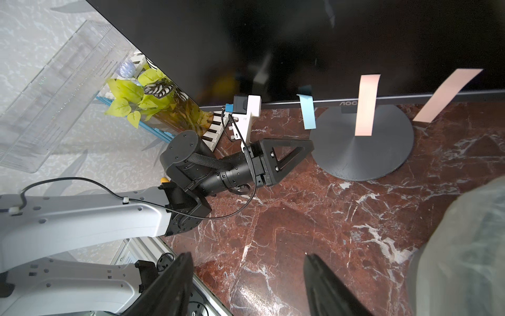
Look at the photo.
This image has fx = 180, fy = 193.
The blue sticky note at <306, 99> lies to the gripper's right.
The end effector points straight at the pink sticky note at <369, 82> after shifting 14.9 cm to the right and 6.9 cm up.
Counting only the direction the gripper points, the pink sticky note at <369, 82> is ahead of the jaw tips by 17.4 cm.
To line up on the blue sticky note at <306, 99>, the camera view shows the gripper should go up.
Looking down the gripper's axis, the fingertips are behind the blue sticky note at <306, 99> by 22.8 cm.
